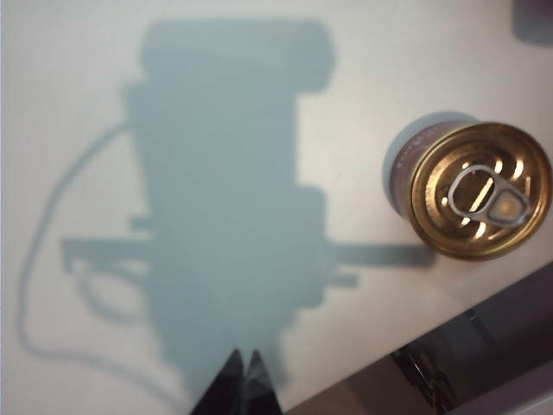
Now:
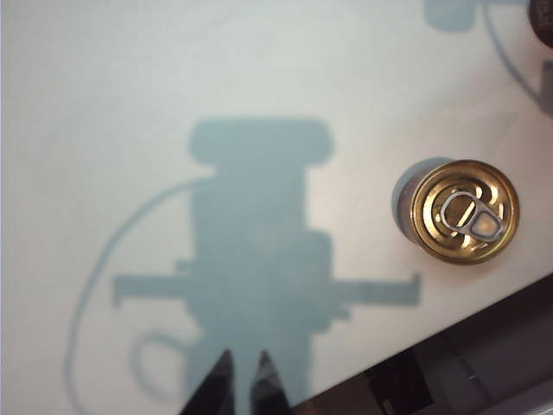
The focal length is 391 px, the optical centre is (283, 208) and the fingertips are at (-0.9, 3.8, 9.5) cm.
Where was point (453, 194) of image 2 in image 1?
[465, 170]
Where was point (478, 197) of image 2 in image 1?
[497, 171]
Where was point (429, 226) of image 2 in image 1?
[432, 212]
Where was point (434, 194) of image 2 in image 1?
[440, 169]
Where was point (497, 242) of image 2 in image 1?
[521, 227]
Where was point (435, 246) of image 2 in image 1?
[439, 238]
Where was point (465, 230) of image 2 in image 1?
[480, 216]
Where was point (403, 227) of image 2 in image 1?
[400, 210]
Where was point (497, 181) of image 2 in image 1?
[525, 150]
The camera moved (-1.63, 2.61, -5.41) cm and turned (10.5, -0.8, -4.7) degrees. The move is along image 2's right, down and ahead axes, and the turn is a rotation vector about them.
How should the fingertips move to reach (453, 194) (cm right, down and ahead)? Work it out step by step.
In image 1: (465, 170)
Lens distortion: small
Without the rotation = (465, 170) rotated by (-10.5, 0.8, 4.7) degrees = (472, 257)
Shift in y = 257 - 194 = 63 px
Pixels from centre = 257 - 208 = 49 px
Depth = (focal length × move down - pixels from centre × move ahead) / shift = (391 × 2.61 - 49 × (-5.41)) / 63 = (1020.51 - (-265.09)) / 63 = 1285.6 / 63 = 20.4 cm
Right of the camera = (x - centre x) × depth / focal length = (453 - 283) × 20.4 / 391 = 8.9 cm
Down from the camera = (y - centre y) × depth / focal length = (194 - 208) × 20.4 / 391 = -0.7 cm
From the fingertips = (right, down, depth) - fingertips = (8.9, -0.7, 20.4) - (-0.9, 3.8, 9.5) = (9.8, -4.5, 10.9) cm
Between the fingers? no
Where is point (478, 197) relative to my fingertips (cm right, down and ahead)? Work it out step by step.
In image 1: (497, 171)
Lens distortion: small
Without the rotation = (497, 171) rotated by (-10.5, 0.8, 4.7) degrees = (504, 261)
Shift in y = 261 - 197 = 64 px
Pixels from centre = 261 - 208 = 53 px
Depth = (focal length × move down - pixels from centre × move ahead) / shift = (391 × 2.61 - 53 × (-5.41)) / 64 = (1020.51 - (-286.73)) / 64 = 1307.24 / 64 = 20.4 cm
Right of the camera = (x - centre x) × depth / focal length = (478 - 283) × 20.4 / 391 = 10.2 cm
Down from the camera = (y - centre y) × depth / focal length = (197 - 208) × 20.4 / 391 = -0.6 cm
From the fingertips = (right, down, depth) - fingertips = (10.2, -0.6, 20.4) - (-0.9, 3.8, 9.5) = (11.1, -4.4, 10.9) cm
Between the fingers? no
